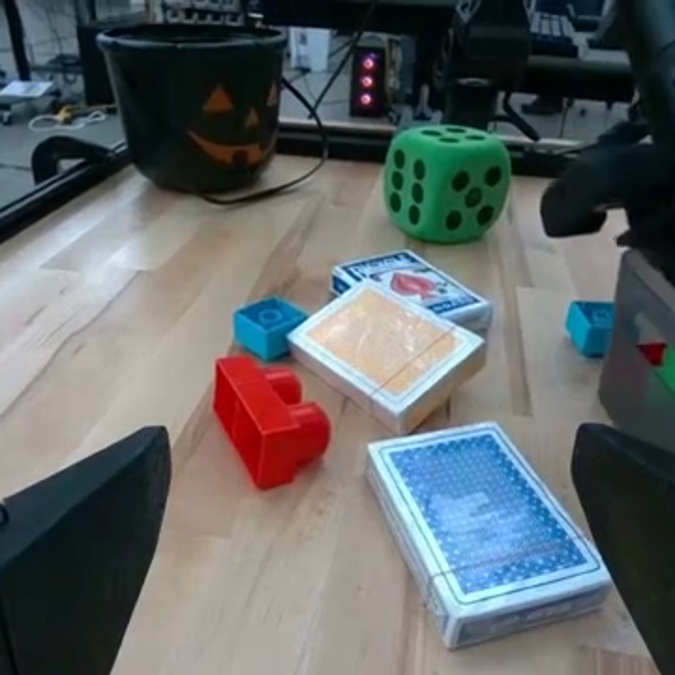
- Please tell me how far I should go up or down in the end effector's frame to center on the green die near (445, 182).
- up 10 millimeters
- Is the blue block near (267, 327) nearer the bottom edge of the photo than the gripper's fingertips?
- no
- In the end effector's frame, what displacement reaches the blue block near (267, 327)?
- left 43 millimeters / down 58 millimeters / forward 242 millimeters
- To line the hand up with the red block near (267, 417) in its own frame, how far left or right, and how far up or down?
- left 36 millimeters / down 70 millimeters
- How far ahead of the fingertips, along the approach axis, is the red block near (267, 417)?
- about 151 millimeters
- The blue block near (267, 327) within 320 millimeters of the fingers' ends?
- yes
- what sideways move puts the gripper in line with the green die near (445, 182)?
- right 87 millimeters
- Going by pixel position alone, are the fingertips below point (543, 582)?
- no
